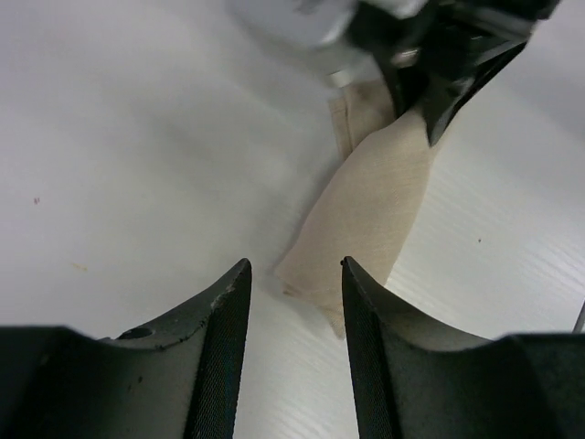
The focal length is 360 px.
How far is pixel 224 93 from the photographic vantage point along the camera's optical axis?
241 mm

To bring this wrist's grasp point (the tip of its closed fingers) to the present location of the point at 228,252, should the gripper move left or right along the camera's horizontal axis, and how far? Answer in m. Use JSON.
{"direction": "left", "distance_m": 0.042}

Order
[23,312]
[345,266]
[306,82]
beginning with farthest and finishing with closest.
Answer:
[306,82], [23,312], [345,266]

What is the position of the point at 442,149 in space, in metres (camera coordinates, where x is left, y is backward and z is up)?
(-0.107, -0.262, 0.053)

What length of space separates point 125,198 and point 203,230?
50 mm

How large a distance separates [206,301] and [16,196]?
180mm

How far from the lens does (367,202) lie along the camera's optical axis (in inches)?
8.35

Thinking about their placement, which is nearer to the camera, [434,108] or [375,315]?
[375,315]

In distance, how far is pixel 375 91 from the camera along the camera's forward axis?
10.16 inches

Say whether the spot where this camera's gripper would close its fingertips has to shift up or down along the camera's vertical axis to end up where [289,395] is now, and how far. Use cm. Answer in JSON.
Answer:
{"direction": "down", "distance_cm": 8.6}

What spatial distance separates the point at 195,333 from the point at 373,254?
0.489 ft

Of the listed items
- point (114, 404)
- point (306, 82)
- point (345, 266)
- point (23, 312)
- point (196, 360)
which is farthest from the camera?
point (306, 82)

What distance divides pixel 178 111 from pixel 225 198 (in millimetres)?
66

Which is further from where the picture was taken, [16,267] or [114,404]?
[16,267]

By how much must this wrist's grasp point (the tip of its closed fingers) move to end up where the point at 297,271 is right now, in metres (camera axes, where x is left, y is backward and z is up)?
(-0.002, -0.067, -0.012)

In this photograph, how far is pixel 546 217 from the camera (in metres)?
0.268

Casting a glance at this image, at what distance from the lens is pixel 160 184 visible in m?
0.223

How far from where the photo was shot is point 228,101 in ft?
0.789

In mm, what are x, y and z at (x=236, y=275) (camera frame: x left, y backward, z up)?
(21, -123, -19)

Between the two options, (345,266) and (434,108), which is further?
(434,108)

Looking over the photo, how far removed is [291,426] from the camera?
0.212m

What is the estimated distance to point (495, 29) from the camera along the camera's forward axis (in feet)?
0.429

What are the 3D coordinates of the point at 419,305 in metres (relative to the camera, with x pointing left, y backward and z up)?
(-0.081, -0.239, -0.057)

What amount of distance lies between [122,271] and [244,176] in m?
0.093

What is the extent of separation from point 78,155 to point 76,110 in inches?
1.16

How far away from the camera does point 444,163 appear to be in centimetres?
26.1

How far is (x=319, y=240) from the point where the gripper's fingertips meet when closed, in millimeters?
66
